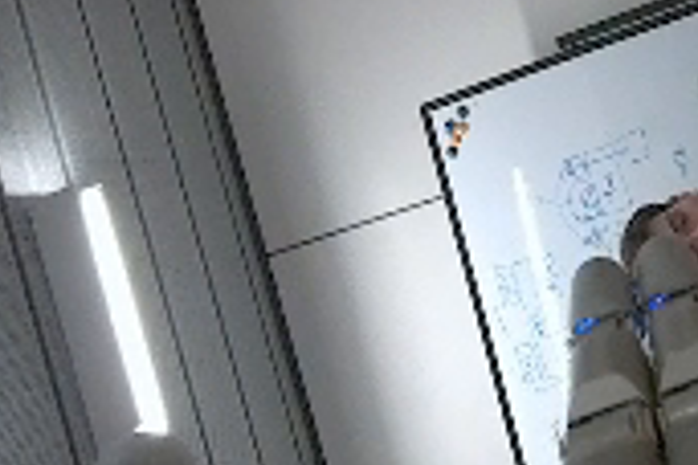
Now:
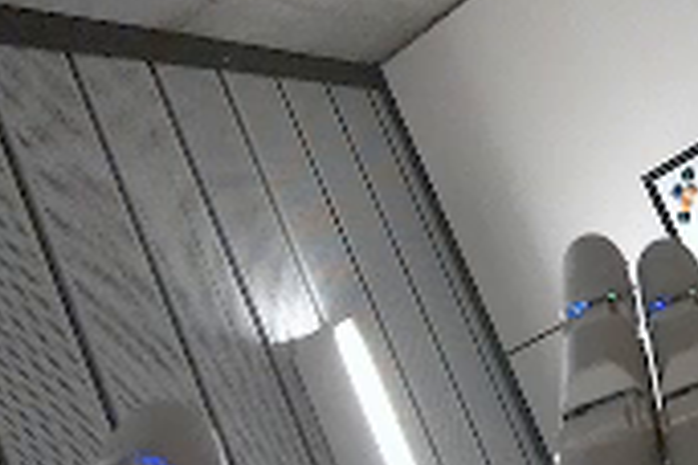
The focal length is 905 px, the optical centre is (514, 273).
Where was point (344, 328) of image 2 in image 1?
[92, 194]
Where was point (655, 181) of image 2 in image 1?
[432, 111]
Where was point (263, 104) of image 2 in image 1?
out of view
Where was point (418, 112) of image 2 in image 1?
out of view
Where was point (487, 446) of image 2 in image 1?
[232, 338]
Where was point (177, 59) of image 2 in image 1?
out of view
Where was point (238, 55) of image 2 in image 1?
out of view
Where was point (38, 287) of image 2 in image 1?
out of view
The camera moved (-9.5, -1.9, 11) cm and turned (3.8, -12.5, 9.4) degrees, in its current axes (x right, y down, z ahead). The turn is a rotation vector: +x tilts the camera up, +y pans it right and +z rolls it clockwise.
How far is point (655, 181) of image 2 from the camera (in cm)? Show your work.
In image 1: (432, 111)
Lens distortion: small, but non-square pixels can throw off triangulation
Depth by eye ≈ 212.3 cm
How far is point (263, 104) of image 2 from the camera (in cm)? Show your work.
In image 1: out of view, so can't triangulate
Depth by eye ≈ 219.2 cm
